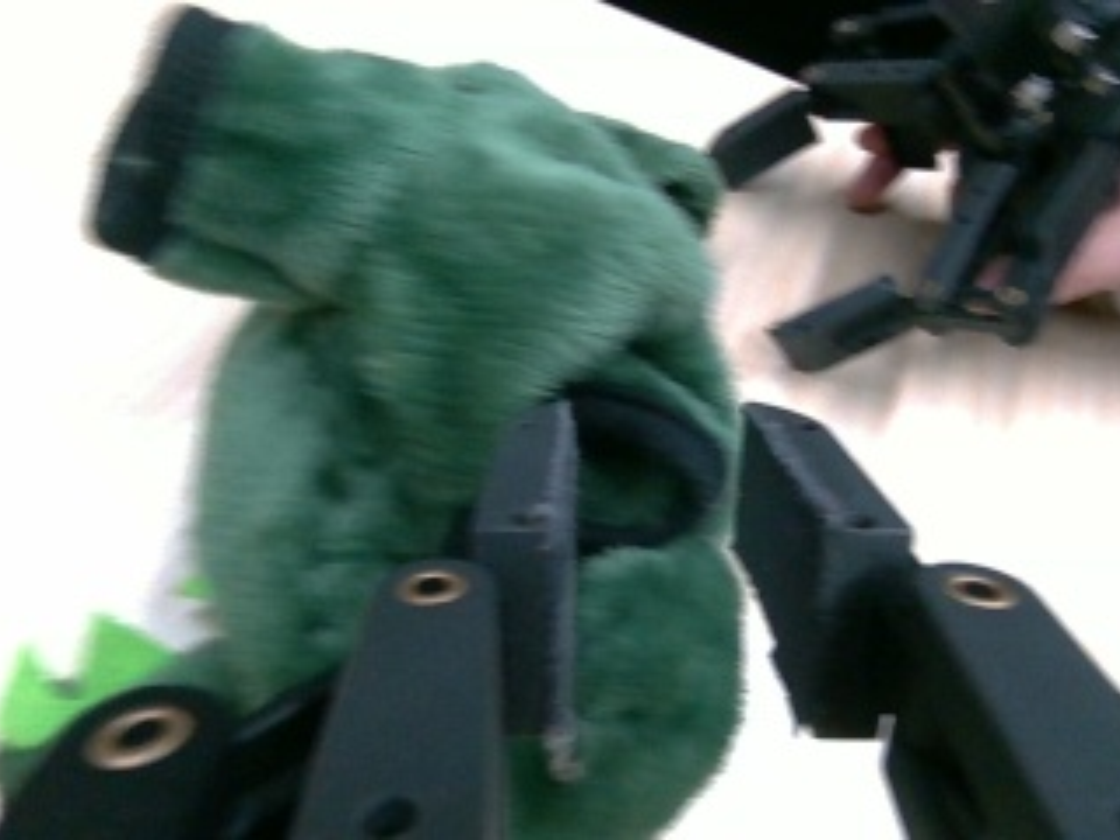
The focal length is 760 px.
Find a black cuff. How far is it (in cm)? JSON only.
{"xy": [155, 134], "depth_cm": 12.6}
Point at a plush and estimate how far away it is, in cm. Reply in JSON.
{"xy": [453, 225], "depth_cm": 12.6}
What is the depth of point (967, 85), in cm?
22.4
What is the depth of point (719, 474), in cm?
13.1
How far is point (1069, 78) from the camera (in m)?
0.196
